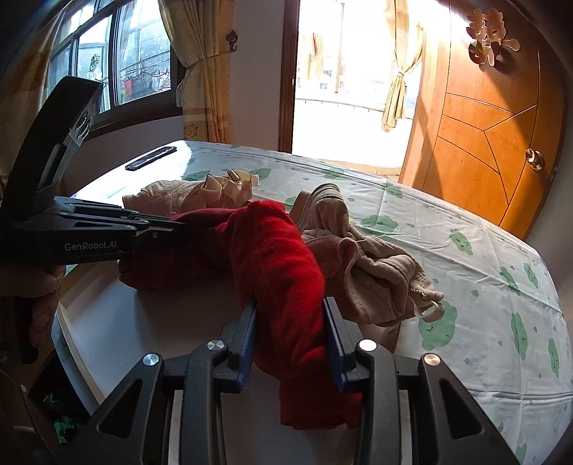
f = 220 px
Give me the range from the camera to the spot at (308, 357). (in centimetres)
Depth: 8.9 cm.
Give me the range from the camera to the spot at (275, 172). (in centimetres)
40.9 cm from the camera.
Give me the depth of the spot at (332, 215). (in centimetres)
The depth is 16.7 cm.
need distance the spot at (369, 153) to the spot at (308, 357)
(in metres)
Around 2.927 m.
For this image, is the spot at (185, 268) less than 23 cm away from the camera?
Yes
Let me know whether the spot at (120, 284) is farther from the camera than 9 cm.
Yes
